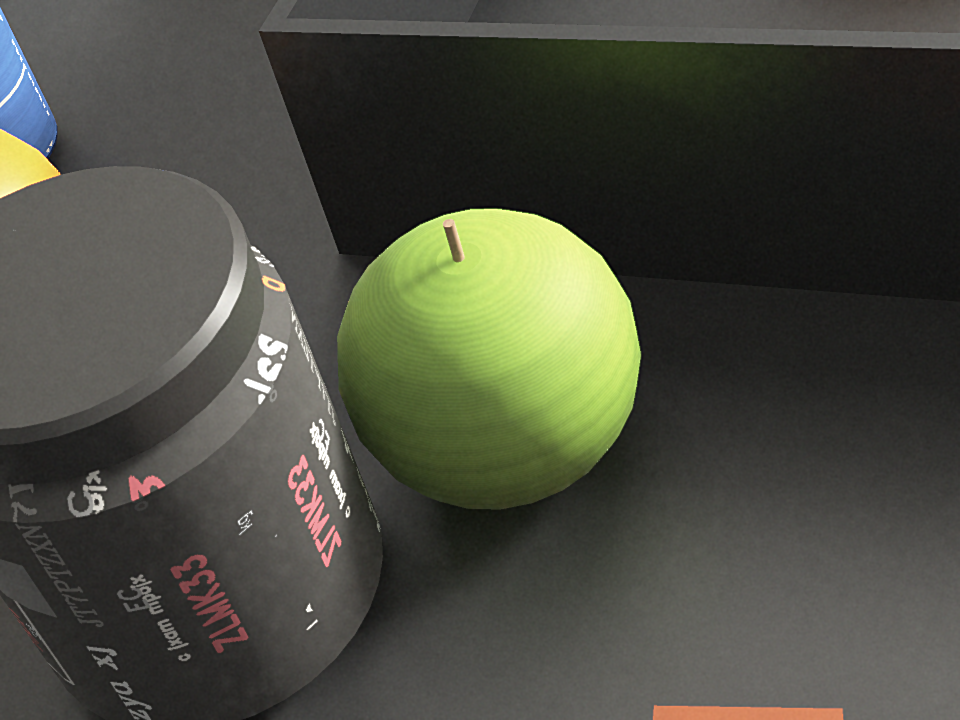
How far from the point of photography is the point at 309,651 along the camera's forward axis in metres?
0.35

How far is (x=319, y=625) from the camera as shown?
1.146 feet

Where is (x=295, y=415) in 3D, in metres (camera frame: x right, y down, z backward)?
(-0.036, 0.011, -0.324)

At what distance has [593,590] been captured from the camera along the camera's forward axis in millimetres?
364

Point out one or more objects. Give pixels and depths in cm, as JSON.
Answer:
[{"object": "jar", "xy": [168, 455], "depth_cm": 30.2}]

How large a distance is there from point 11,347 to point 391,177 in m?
0.15

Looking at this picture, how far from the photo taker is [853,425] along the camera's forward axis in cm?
38.1

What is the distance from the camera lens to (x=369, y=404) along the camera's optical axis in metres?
0.35

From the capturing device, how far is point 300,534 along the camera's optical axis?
33.4 centimetres

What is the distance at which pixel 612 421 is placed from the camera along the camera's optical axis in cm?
35.9

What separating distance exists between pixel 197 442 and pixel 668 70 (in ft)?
0.47

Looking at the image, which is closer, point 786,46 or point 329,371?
point 786,46

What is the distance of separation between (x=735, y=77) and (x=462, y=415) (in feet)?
0.33

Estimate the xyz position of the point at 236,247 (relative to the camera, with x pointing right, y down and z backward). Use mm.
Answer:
(-46, -21, -312)

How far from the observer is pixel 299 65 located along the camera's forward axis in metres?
0.41

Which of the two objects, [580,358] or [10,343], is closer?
[10,343]

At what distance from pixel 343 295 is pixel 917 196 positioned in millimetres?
153

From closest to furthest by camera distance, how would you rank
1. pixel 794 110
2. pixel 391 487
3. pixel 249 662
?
1. pixel 249 662
2. pixel 794 110
3. pixel 391 487
